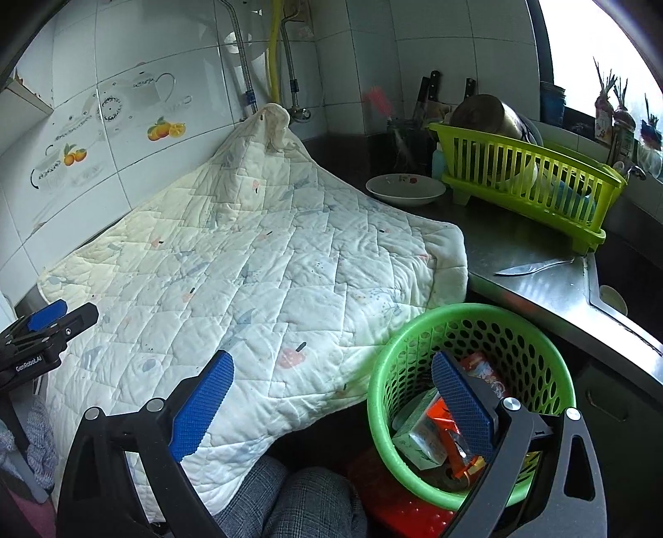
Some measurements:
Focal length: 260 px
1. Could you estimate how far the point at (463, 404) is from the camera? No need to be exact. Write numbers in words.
eight centimetres
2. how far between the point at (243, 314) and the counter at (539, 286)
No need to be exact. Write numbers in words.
forty-two centimetres
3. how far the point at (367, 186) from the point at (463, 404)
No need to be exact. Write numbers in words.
fifty-three centimetres
